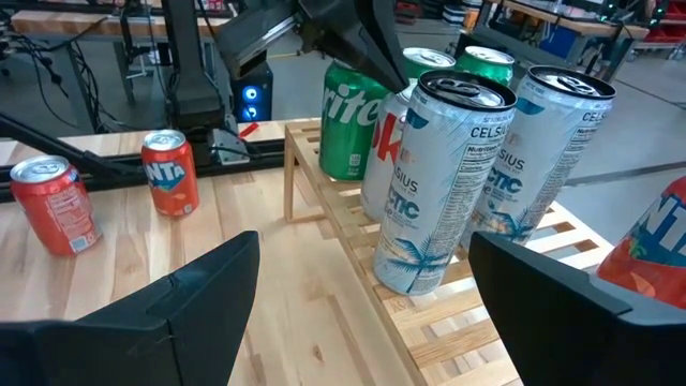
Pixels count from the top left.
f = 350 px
For the Fanta can seen at (173, 173) to get to the green Sprite can seen at (351, 133), it must be dragged across the image to the right.
toward the Fanta can seen at (173, 173), the camera-relative depth direction for the green Sprite can seen at (351, 133): farther
